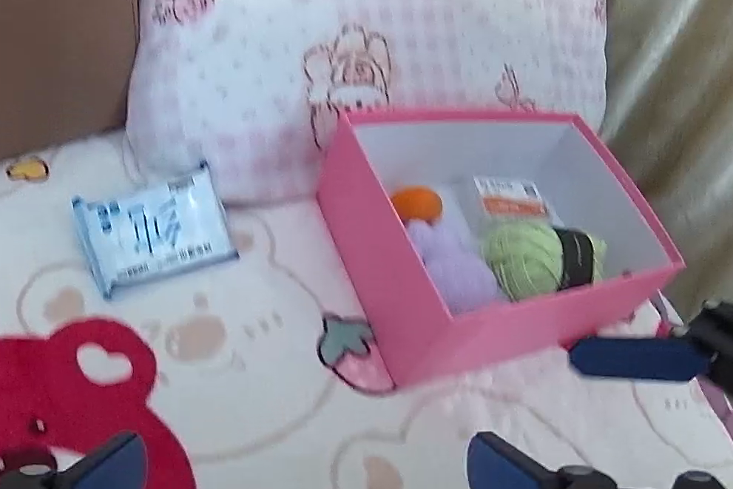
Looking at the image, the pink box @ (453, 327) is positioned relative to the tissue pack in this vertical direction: down.
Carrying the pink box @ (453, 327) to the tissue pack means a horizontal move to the left in the frame.
